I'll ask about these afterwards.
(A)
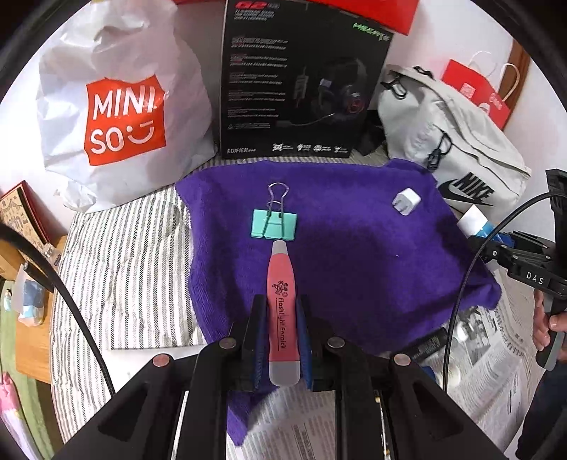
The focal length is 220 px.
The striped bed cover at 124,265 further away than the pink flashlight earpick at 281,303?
yes

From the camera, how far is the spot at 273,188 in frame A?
about 9.4 in

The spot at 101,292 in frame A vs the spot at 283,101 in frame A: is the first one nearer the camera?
yes

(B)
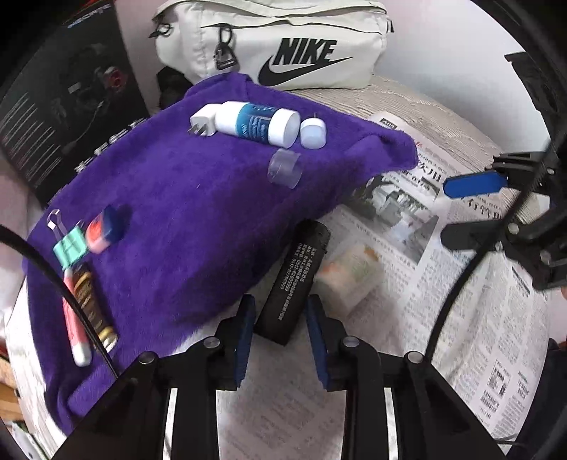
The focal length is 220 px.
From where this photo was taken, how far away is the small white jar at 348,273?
about 4.3 in

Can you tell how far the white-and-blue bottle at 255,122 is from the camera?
about 6.5 in

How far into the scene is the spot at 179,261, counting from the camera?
about 5.4 in

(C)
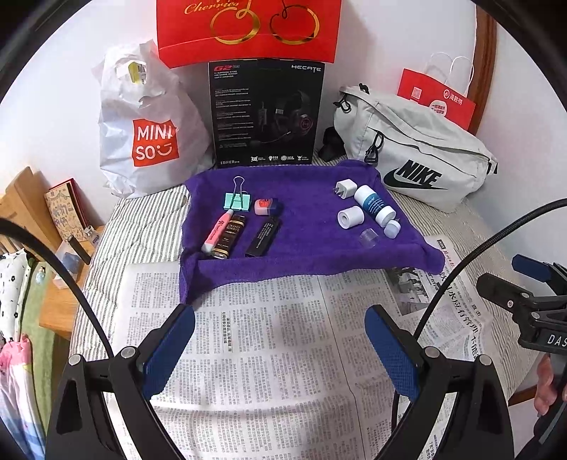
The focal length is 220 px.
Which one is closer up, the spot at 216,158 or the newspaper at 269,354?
the newspaper at 269,354

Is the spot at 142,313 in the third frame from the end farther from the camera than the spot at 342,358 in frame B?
yes

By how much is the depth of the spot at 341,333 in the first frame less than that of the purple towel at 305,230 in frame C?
6.0 in

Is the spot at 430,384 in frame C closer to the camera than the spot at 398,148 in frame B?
yes

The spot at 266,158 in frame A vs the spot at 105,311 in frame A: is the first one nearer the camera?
no

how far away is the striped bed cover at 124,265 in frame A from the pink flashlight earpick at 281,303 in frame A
about 6.7 in

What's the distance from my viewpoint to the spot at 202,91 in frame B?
about 8.0 in

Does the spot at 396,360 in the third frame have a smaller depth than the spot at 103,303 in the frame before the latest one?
yes

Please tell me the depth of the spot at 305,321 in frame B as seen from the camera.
about 4.8 in

